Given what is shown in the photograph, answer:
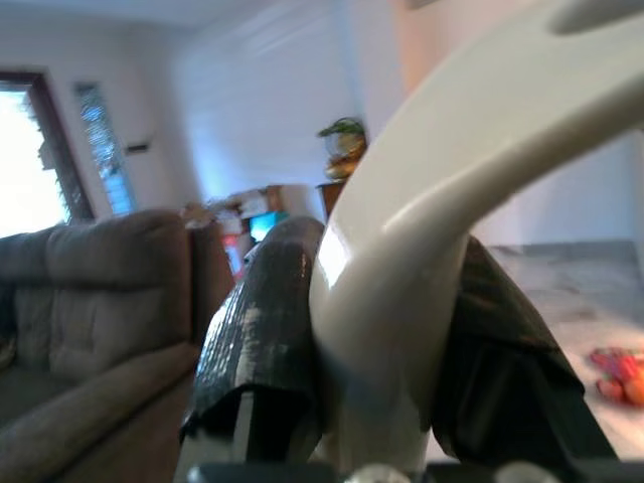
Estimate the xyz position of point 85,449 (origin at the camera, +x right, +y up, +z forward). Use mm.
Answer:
(-507, -447, 868)

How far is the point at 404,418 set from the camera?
6.6 centimetres

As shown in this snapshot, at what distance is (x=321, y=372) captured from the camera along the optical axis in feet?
0.198

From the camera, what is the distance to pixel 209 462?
0.063 meters

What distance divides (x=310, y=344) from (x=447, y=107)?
41 millimetres

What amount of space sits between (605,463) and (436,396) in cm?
3.5

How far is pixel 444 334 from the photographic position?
0.060 meters

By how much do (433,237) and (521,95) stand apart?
22 mm

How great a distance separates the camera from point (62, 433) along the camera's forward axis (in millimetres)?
862

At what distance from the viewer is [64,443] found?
85.2cm

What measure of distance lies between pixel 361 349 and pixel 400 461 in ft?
0.096

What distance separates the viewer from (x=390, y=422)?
0.066 meters

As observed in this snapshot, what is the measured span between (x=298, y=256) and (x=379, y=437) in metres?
0.033

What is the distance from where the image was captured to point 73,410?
0.905 m

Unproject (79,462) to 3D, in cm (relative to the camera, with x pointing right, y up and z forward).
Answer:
(-51.3, -47.0, 86.1)

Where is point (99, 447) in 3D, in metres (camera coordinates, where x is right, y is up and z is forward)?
(-0.488, -0.452, 0.887)

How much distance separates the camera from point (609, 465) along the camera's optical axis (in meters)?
0.073
